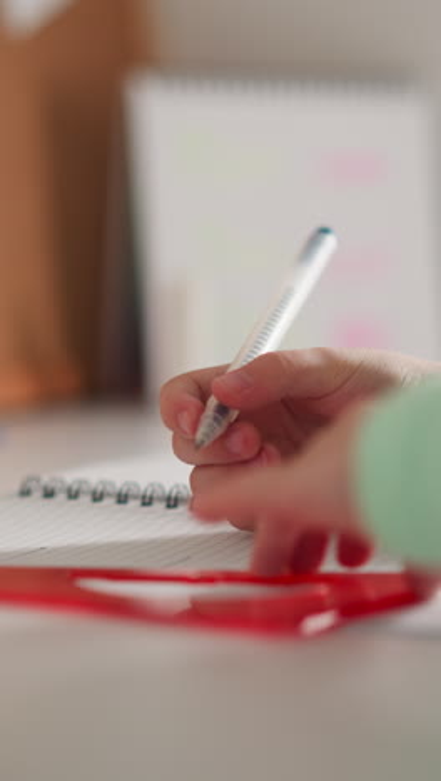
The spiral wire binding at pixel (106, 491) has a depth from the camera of 28 inches.
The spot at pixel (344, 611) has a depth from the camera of 21 inches.
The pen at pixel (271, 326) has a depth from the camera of 28 inches.
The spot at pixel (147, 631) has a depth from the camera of 21 inches.
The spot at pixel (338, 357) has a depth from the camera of 26 inches.
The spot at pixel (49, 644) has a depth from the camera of 20 inches.
